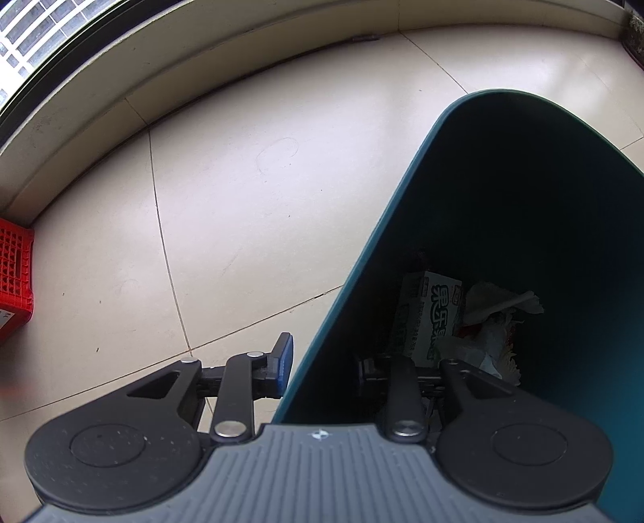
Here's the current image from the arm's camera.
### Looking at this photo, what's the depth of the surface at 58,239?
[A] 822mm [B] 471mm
B

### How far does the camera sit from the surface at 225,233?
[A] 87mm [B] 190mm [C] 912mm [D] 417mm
D

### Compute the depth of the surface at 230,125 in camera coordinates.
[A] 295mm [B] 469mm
B

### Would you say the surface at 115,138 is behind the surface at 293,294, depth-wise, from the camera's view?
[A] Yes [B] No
A

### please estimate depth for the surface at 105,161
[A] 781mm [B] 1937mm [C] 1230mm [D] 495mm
D

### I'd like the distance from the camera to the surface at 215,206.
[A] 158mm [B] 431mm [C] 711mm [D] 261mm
B

